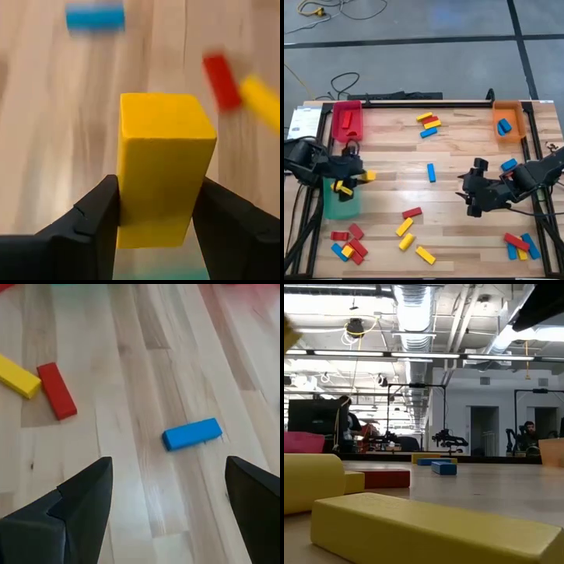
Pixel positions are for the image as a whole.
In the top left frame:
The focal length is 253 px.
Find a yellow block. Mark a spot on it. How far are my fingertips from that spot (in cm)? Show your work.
Where the fingertips would meet: pixel (152, 186), depth ≈ 11.0 cm
Yellow block: pixel (162, 168), depth ≈ 8.1 cm
Forward = object depth - fingertip depth = 8.1 - 11.0 = -2.9 cm
Right of the fingertips ≈ 0.0 cm
Down from the fingertips ≈ -1.1 cm
Total distance = sqrt(forward^2 + right^2 + down^2) = sqrt((-2.9)^2 + 0.0^2 + (-1.1)^2) = 3.1 cm
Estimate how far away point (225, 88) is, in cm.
29.8
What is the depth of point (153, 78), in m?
0.316
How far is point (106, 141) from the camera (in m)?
0.293
